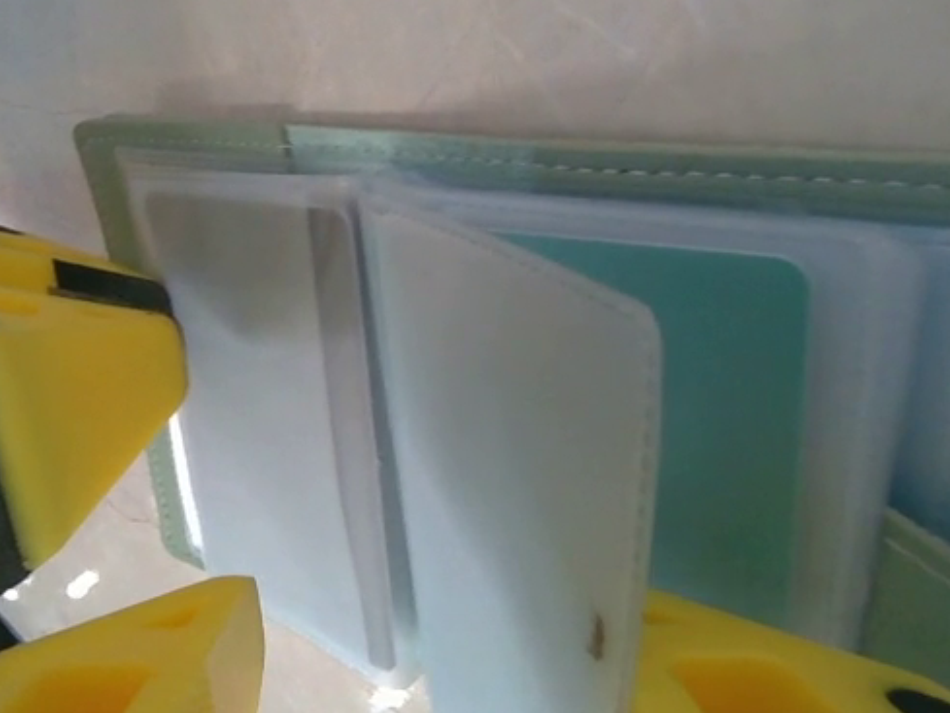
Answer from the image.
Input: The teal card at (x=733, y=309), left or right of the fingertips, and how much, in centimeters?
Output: Should be 3.4 cm right.
